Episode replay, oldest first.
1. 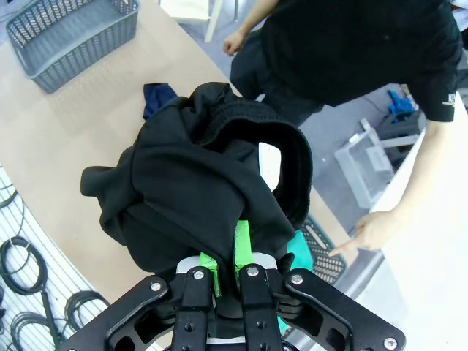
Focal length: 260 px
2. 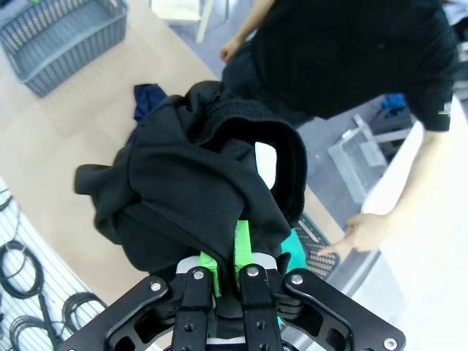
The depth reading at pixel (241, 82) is 0.85 meters.
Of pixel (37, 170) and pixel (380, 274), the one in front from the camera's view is pixel (37, 170).
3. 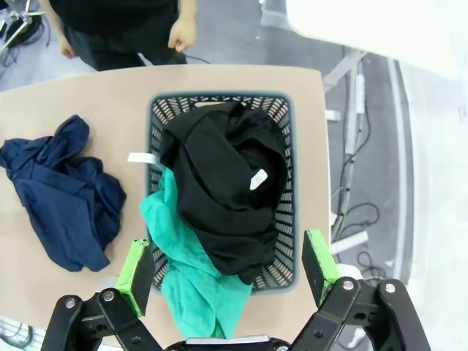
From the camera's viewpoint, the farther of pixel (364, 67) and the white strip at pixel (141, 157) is pixel (364, 67).
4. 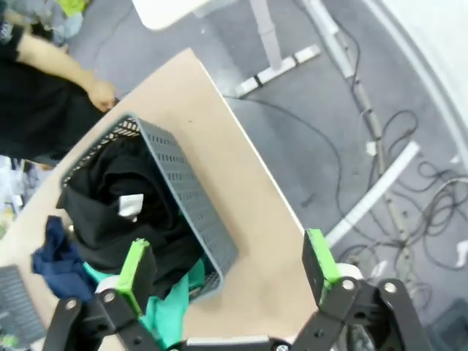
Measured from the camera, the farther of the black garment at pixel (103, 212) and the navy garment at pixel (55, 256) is the navy garment.
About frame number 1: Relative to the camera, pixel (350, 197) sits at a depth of 1.87 meters.
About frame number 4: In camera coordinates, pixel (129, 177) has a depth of 0.37 meters.
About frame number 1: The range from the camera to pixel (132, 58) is 0.59 meters.
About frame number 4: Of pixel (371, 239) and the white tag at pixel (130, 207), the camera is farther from pixel (371, 239).
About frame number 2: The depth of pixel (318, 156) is 1.82 meters.
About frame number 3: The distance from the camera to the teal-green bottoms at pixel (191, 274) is 0.34 meters.
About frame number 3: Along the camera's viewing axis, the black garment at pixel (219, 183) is 0.30 meters out.
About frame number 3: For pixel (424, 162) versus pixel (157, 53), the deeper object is pixel (424, 162).
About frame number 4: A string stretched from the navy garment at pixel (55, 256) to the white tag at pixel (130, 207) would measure 0.36 meters.
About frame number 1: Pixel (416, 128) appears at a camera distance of 1.63 meters.
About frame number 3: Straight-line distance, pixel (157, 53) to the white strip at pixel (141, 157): 0.52 meters.
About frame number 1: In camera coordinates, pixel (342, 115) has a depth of 1.89 meters.
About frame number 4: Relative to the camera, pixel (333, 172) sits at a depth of 1.24 meters.
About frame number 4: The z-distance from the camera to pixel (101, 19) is 1.63 meters.
